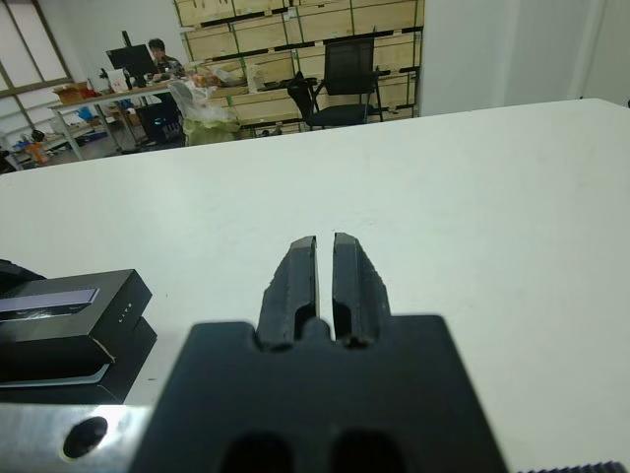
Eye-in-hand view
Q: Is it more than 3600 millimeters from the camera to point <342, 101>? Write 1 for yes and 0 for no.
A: 0
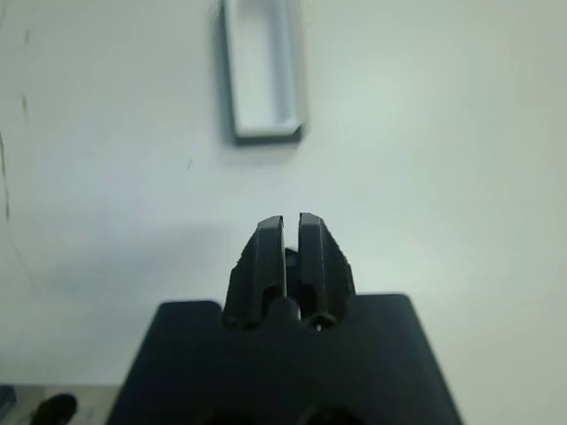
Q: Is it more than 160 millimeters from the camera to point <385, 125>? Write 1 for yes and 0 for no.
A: 1
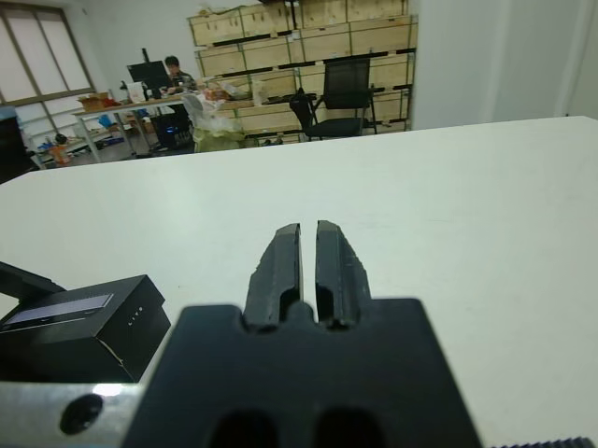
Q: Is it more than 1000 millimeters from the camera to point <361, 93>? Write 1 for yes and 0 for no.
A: 1
